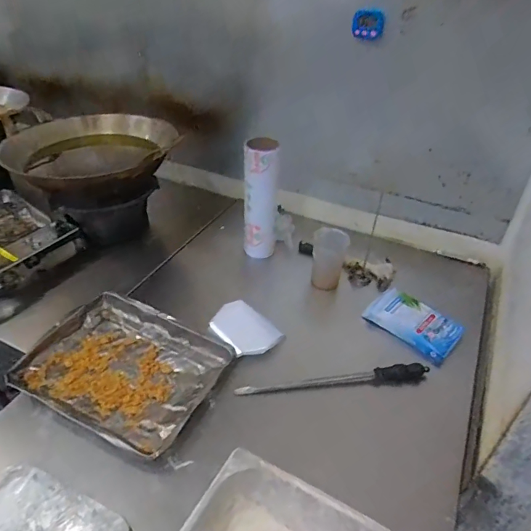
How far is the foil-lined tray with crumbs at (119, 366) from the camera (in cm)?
87.9
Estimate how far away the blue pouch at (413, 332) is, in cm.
99.0
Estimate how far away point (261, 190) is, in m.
1.088
